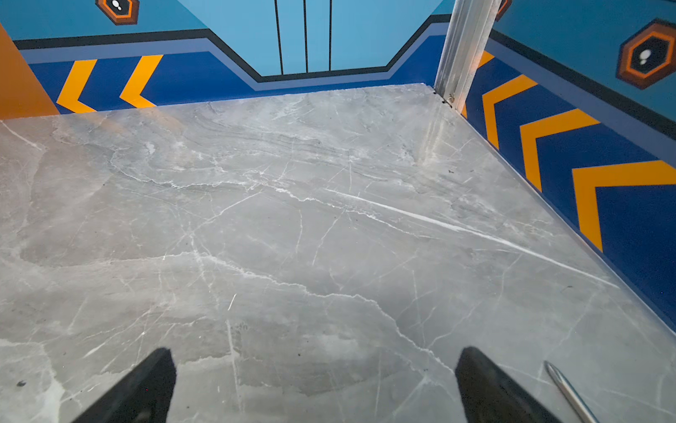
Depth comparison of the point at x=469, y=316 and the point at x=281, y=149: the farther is the point at x=281, y=149.
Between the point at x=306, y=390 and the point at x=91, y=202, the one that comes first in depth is the point at x=306, y=390.
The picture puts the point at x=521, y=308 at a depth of 20.4 centimeters.
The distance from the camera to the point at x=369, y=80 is 44.8 centimeters.
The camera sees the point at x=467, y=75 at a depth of 43.6 centimeters.
